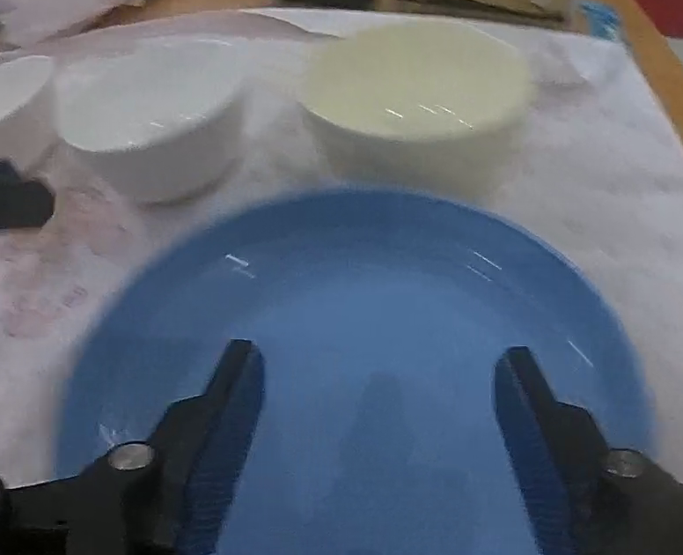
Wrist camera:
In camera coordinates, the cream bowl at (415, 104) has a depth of thirty centimetres.
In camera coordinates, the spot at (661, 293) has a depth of twenty-two centimetres.
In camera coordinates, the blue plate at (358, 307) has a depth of twenty-three centimetres.
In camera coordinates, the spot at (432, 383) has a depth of twenty-one centimetres.
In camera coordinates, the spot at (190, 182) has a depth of twenty-nine centimetres.
